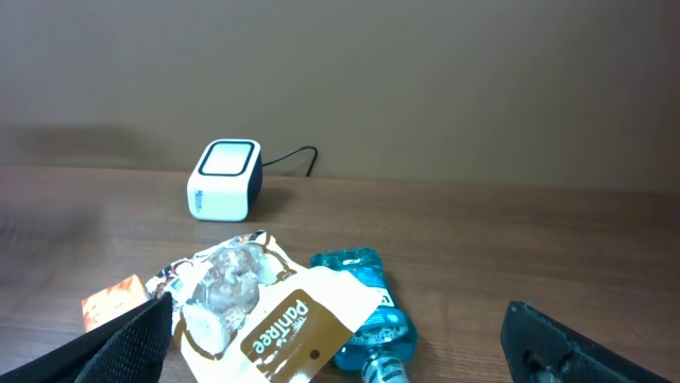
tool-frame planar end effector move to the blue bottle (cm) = right: 4, then down: 15
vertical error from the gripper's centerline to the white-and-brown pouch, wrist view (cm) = down: 15
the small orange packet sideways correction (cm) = left: 20
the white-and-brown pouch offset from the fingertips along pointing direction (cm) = 14
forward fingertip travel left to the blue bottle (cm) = 14
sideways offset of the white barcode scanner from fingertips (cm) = left: 16
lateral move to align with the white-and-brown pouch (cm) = left: 5
